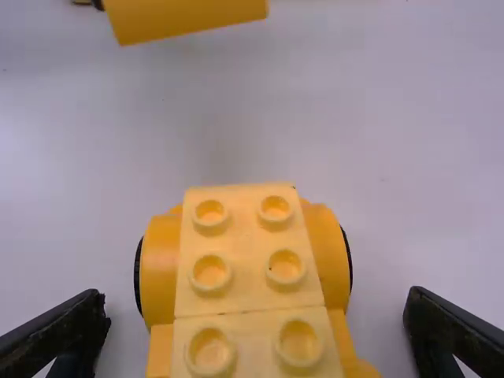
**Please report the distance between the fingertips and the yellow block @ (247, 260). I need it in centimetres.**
3.1 centimetres

